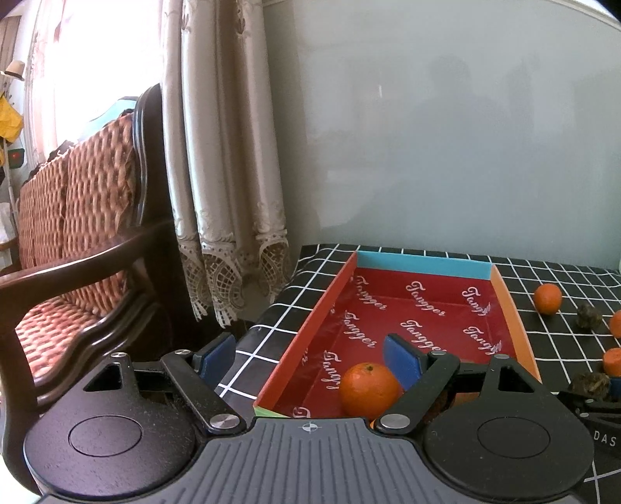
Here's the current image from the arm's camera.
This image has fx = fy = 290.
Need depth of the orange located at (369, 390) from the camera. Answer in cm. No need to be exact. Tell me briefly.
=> The camera is 17 centimetres from the orange located at (369, 390).
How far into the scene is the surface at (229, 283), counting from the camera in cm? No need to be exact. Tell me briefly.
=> The camera is 51 centimetres from the surface at (229, 283).
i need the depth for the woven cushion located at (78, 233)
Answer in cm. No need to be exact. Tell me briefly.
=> 62 centimetres.
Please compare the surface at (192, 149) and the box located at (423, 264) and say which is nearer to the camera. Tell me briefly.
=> The box located at (423, 264), it seems.
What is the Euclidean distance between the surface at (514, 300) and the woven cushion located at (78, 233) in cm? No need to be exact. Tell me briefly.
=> 98 centimetres or so.
